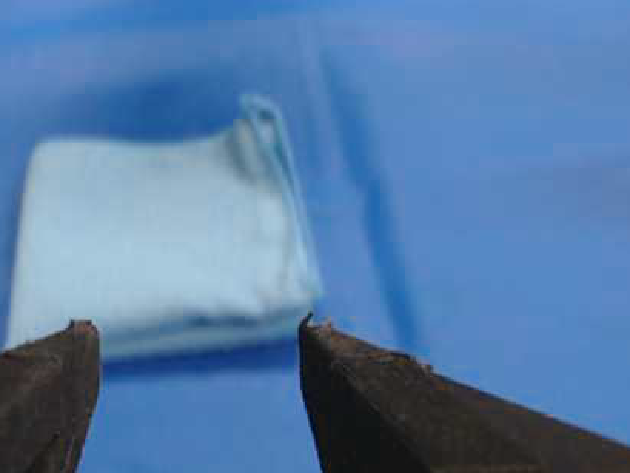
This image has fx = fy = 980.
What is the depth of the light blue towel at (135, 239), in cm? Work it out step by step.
Real size ≈ 15.1 cm
Edges: (15, 260), (303, 210)
Size in the image = √((303 − 15)² + (260 − 210)²) = 292 px
Depth = focal length × real size ÷ size in the image = 980 × 15.1 ÷ 292 = 50.7 cm
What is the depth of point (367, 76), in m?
0.589
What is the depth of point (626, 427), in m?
0.400
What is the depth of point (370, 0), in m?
0.647
